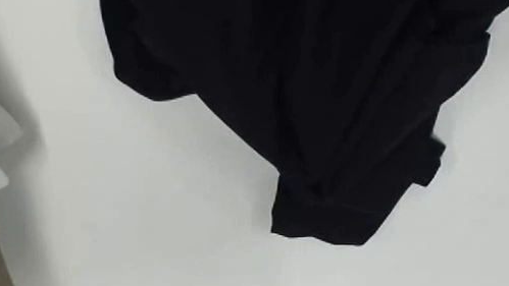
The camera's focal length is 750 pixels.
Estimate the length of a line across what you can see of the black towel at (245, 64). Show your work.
True size ~ 25.4 cm
Edges: (115, 64), (480, 64)
Apparent size = 480 - 115 = 365 px
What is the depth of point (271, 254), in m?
0.642
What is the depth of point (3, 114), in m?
0.534
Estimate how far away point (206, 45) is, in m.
0.488
